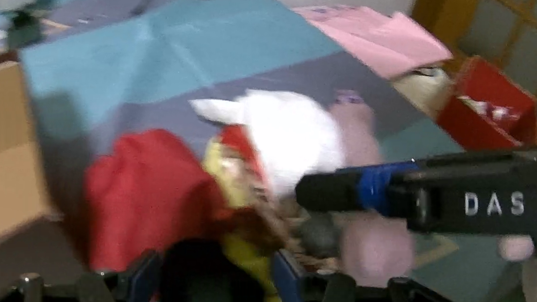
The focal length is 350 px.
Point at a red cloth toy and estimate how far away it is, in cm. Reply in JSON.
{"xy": [151, 196], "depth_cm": 21.4}
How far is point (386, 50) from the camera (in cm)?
58.3
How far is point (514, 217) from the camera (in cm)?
6.8
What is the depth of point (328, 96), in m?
0.394
